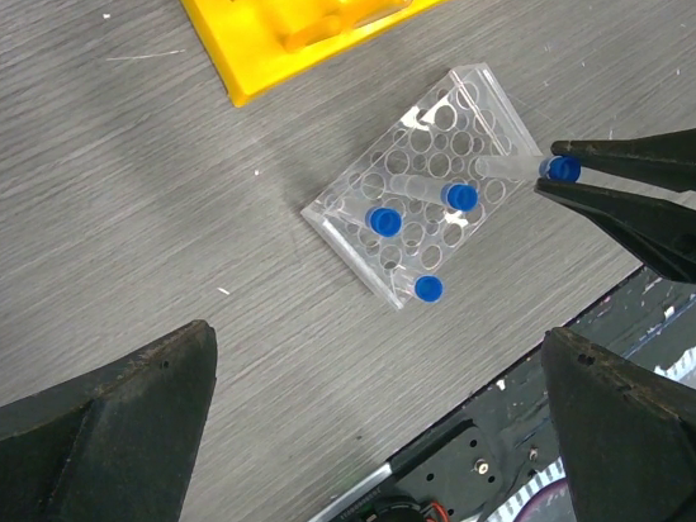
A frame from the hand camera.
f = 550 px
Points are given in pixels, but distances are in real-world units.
> how far apart the spot at pixel (284,346) and the spot at pixel (48,178)
155 millimetres.
> Give me the range from the camera to the spot at pixel (105,511).
93 millimetres.
> Is the spot at pixel (162,331) farther from the camera than the spot at pixel (595,446), or is it the other way around?
The spot at pixel (162,331).
> Estimate the camera's range to the spot at pixel (48,178).
276 millimetres.
> Okay, the spot at pixel (12,283) versus the spot at pixel (635,61): which one's closer to the camera?
The spot at pixel (12,283).
